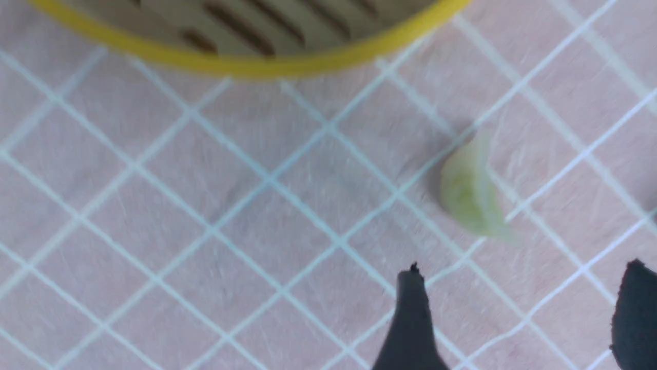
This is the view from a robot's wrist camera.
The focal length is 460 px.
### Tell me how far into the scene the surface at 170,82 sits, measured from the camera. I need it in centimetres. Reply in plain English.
The range from the camera to the surface at 170,82 is 21.7 centimetres.

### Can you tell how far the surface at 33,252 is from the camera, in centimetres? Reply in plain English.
The z-distance from the camera to the surface at 33,252 is 23.2 centimetres.

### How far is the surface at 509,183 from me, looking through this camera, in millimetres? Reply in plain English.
The distance from the camera to the surface at 509,183 is 232 millimetres.

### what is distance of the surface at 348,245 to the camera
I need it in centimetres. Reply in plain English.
The surface at 348,245 lies at roughly 23.5 centimetres from the camera.

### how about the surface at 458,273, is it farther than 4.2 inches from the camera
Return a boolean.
True

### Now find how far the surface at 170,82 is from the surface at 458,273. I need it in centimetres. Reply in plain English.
As the crow flies, the surface at 458,273 to the surface at 170,82 is 16.9 centimetres.

